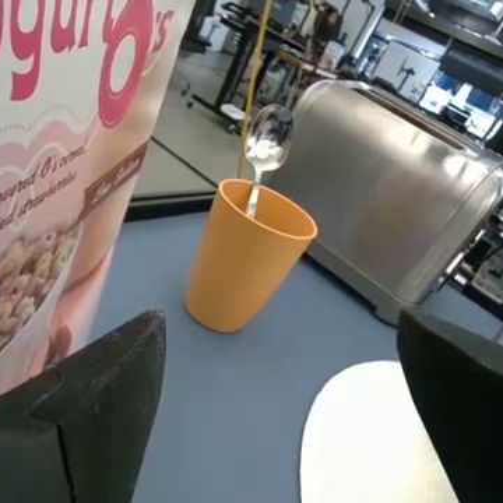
[request] How far is the metal spoon located at column 264, row 140 beyond where the jaws currently end, along the gripper axis? [millimeters]
[reply] 271 millimetres
[request] What is the vertical displacement of the metal spoon located at column 264, row 140 from the gripper axis in the end effector's frame? [millimeters]
[reply] 19 millimetres up
